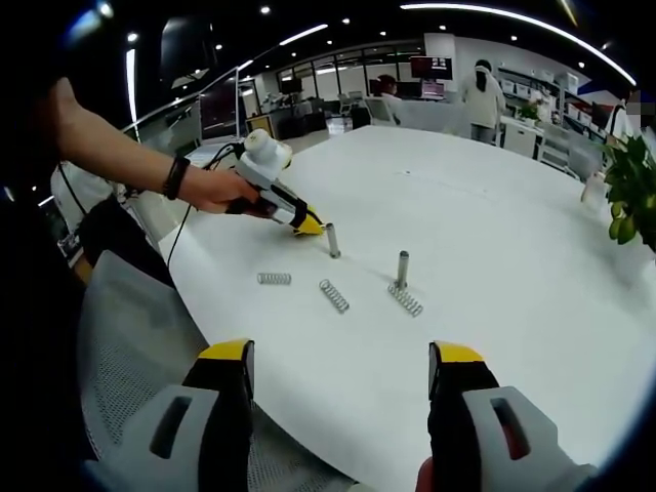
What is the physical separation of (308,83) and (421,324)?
6532 millimetres

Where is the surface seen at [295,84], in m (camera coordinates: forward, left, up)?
(3.853, 0.927, 3.800)

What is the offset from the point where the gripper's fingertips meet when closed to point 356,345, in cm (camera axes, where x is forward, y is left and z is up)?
(10.1, -1.8, -4.5)

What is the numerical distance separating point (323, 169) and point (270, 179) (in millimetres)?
367

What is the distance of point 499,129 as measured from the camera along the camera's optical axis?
176.5 centimetres

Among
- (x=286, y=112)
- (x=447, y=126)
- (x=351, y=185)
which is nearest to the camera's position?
(x=351, y=185)

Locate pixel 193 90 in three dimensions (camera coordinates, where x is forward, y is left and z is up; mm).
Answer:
(3778, 3965, 4432)

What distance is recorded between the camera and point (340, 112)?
4.772 meters

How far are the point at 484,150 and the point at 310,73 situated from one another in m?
6.021

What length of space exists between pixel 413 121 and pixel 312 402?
1.403 metres

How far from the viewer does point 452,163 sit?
0.571 metres

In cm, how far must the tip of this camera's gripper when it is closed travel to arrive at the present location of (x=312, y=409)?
11.5

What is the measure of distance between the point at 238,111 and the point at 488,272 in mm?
706

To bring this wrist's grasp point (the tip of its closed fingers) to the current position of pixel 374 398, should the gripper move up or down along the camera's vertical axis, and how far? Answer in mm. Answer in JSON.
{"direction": "down", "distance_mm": 85}

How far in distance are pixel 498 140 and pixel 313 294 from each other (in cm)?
279.5

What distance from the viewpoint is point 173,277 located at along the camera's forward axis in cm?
35.7

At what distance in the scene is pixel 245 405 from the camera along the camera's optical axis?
0.066 m

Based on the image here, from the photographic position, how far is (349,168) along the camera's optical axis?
606 mm

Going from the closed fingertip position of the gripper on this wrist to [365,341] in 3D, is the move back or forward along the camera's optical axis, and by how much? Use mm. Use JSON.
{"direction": "forward", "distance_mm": 103}

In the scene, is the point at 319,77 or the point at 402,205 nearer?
the point at 402,205

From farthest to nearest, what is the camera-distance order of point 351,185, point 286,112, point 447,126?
point 286,112 → point 447,126 → point 351,185

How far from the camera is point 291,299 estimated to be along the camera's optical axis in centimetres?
28.6

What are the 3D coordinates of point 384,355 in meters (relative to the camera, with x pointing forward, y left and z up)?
(0.212, -0.053, -0.113)

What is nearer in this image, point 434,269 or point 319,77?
point 434,269

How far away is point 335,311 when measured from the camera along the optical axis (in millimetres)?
264

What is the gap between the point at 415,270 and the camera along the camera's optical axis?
0.293m

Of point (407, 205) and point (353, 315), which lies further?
point (407, 205)
